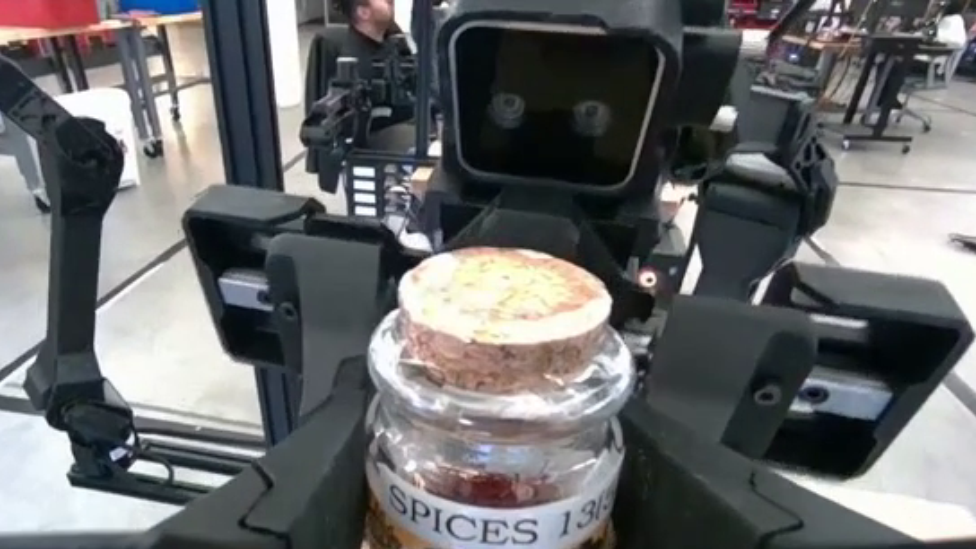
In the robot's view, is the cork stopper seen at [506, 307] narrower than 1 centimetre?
No.
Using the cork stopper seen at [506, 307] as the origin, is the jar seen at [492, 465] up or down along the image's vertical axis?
Down.
